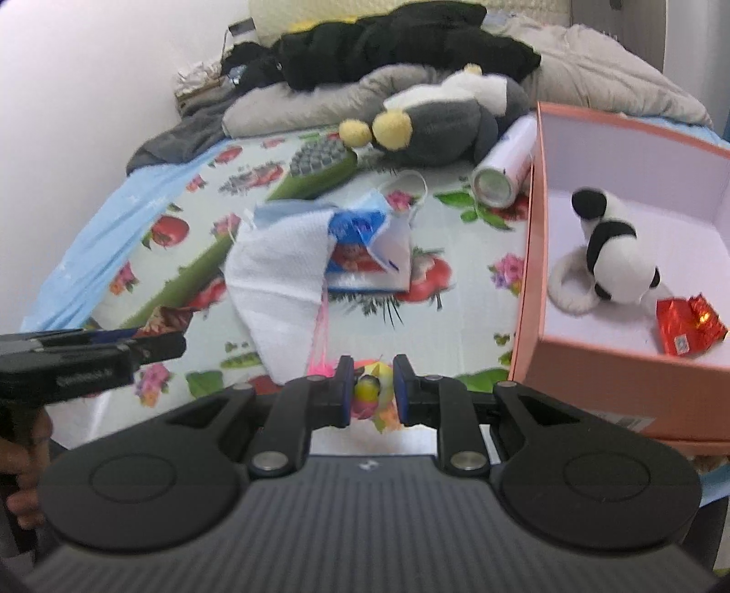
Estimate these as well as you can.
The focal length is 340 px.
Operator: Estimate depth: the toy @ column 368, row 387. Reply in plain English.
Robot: In camera coordinates, the toy @ column 368, row 387 has a depth of 12.7 centimeters.
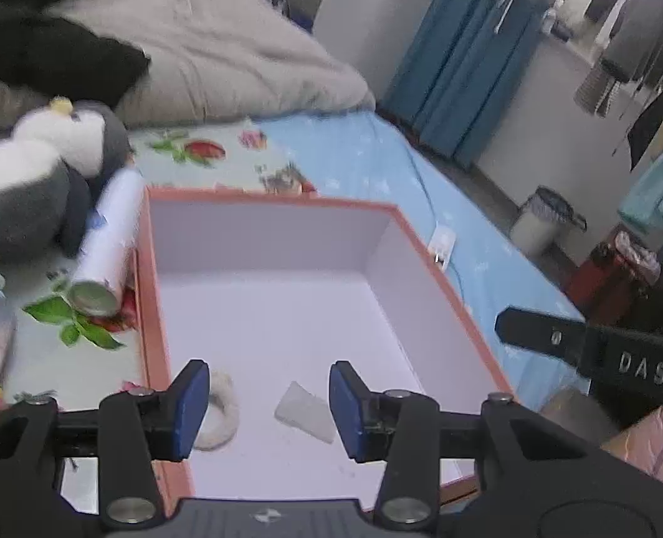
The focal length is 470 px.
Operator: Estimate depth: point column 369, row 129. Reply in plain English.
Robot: In camera coordinates, point column 369, row 129 has a depth of 101.9 centimeters.
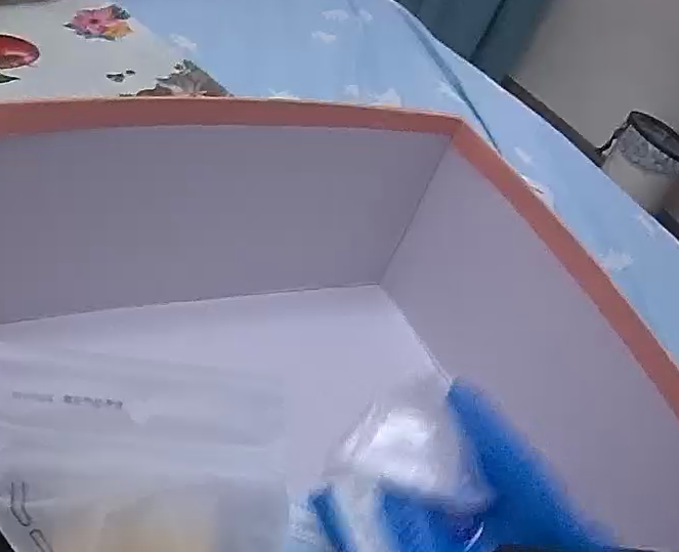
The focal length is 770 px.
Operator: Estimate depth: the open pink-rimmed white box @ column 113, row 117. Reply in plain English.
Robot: In camera coordinates, the open pink-rimmed white box @ column 113, row 117 has a depth of 28.5 centimeters.
